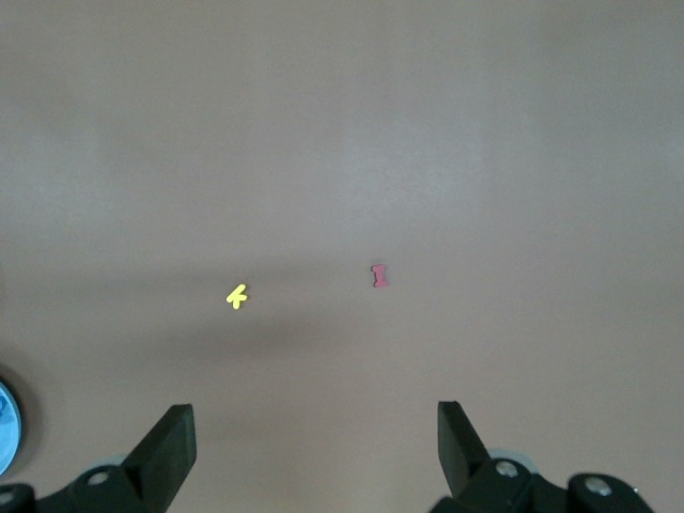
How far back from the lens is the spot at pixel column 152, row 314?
59.8 centimeters
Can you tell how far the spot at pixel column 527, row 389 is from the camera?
62.4 centimeters
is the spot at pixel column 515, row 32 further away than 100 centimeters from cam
no
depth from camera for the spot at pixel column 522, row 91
57.7 centimeters
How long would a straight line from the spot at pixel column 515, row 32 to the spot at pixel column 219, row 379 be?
65.1 centimeters
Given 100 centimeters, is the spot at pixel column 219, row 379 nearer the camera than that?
yes
